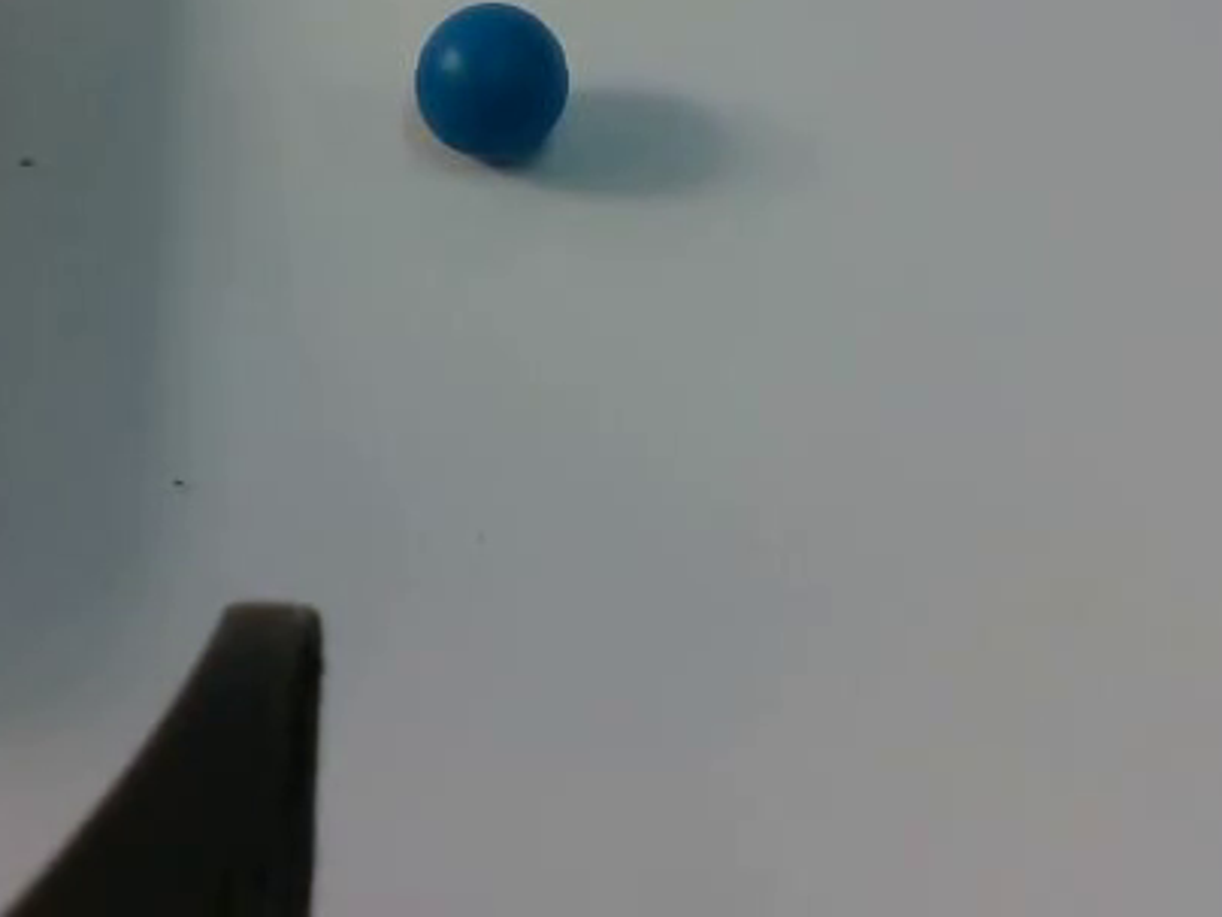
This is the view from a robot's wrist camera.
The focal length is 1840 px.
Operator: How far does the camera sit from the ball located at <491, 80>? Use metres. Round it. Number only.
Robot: 0.49
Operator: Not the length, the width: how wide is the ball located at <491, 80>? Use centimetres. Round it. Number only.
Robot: 4
